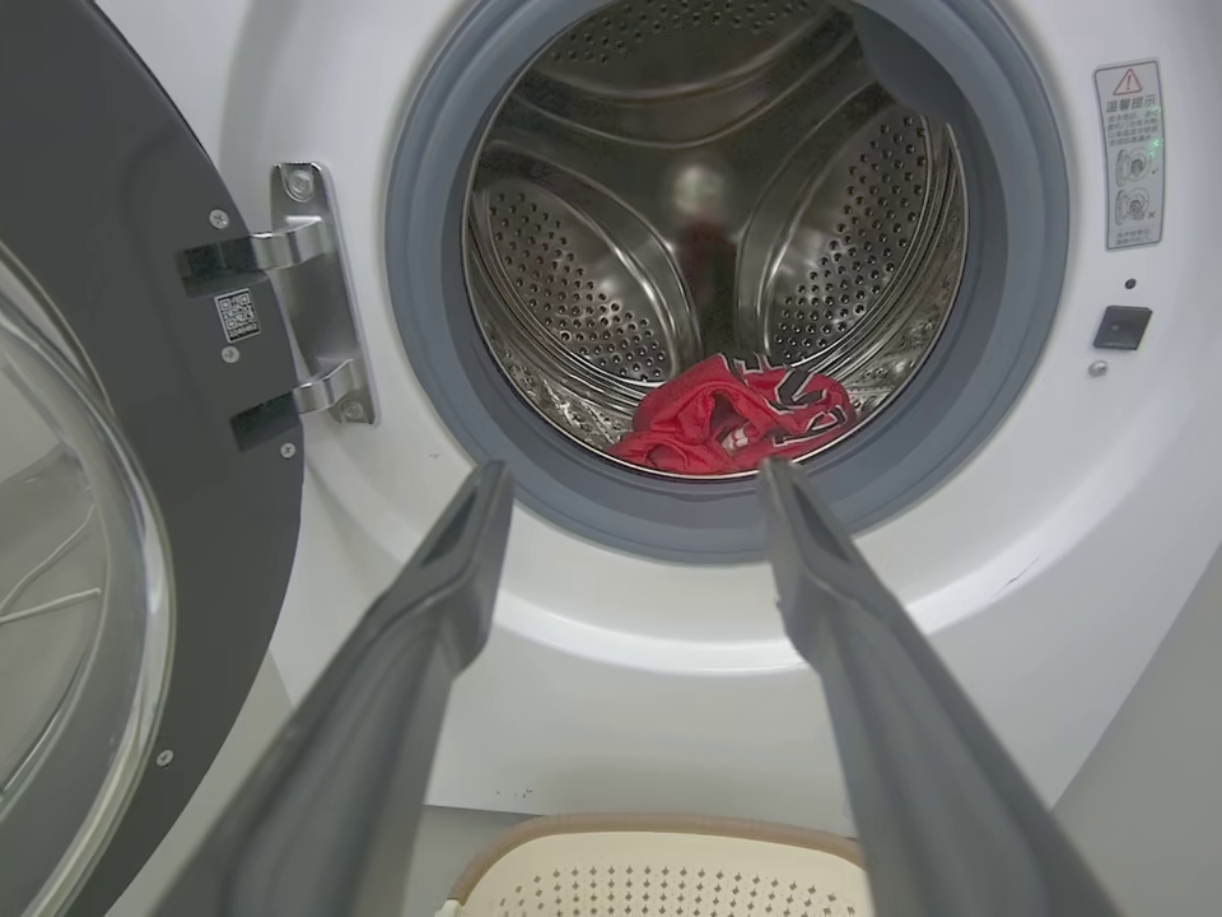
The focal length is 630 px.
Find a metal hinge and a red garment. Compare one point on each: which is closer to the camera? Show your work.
Metal hinge: pixel (299, 246), depth: about 30.2 cm
Red garment: pixel (740, 412), depth: about 46.8 cm
Compare the depths: 30.2 < 46.8
Closer: metal hinge
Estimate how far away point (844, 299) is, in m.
0.72
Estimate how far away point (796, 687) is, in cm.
43.5
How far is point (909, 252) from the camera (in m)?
0.69
